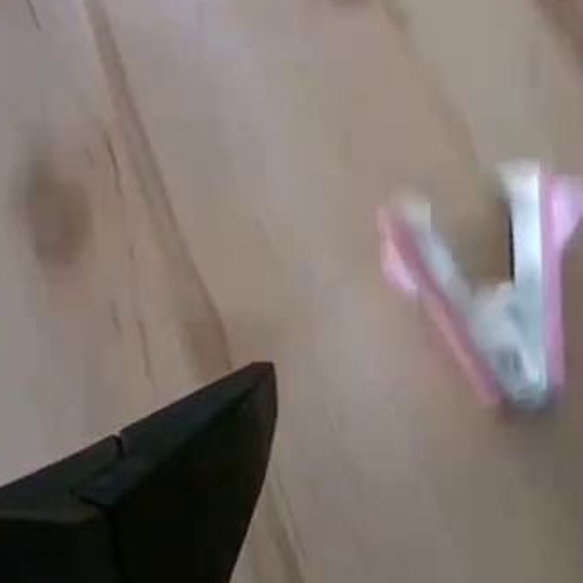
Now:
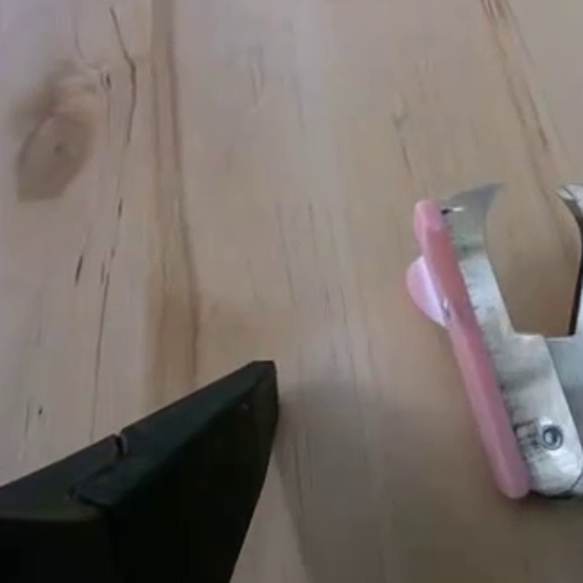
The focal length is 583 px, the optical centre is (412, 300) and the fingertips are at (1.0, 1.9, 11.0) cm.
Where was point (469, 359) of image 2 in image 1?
[439, 314]
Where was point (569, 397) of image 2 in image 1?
[520, 327]
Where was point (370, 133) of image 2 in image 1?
[319, 151]
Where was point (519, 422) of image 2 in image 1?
[487, 354]
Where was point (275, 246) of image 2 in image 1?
[268, 260]
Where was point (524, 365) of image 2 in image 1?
[482, 311]
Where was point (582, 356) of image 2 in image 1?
[522, 293]
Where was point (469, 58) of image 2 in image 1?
[386, 70]
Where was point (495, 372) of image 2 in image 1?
[462, 319]
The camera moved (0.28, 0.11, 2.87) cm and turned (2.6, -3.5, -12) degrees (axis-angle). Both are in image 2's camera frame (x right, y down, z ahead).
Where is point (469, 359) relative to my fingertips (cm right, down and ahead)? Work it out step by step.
In image 1: (439, 314)
Lens distortion: small
With the camera's turn undone = (439, 314) rotated by (-2.6, 3.5, 12) degrees = (468, 350)
Parallax in y = 350 - 359 = -9 px, too small to triangulate
Estimated depth ~ 9.5 cm
Right of the camera = (x - centre x) * depth / focal length = (469 - 412) * 9.5 / 583 = 0.9 cm
Down from the camera = (y - centre y) * depth / focal length = (359 - 300) * 9.5 / 583 = 1.0 cm
From the fingertips = (right, down, depth) - fingertips = (0.9, 1.0, 9.5) - (1.0, 1.9, 11.0) = (-0.1, -0.9, -1.5) cm
Would closing now pinch that exact spot? maybe
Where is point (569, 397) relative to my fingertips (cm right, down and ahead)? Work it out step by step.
In image 1: (520, 327)
Lens distortion: small
With the camera's turn undone = (520, 327) rotated by (-2.6, 3.5, 12) degrees = (547, 380)
Parallax in x = 547 - 569 = -22 px
Pixels from centre = 547 - 412 = 135 px
Depth = (focal length * move right - pixels from centre * move ahead) / parallax = (583 * 0.28 - 135 * 2.87) / (-22) = (163.24 - 387.45) / (-22) = -224.21 / (-22) = 10.2 cm
Right of the camera = (x - centre x) * depth / focal length = (569 - 412) * 10.2 / 583 = 2.7 cm
Down from the camera = (y - centre y) * depth / focal length = (397 - 300) * 10.2 / 583 = 1.7 cm
From the fingertips = (right, down, depth) - fingertips = (2.7, 1.7, 10.2) - (1.0, 1.9, 11.0) = (1.7, -0.2, -0.8) cm
Would closing now pinch that exact spot? yes
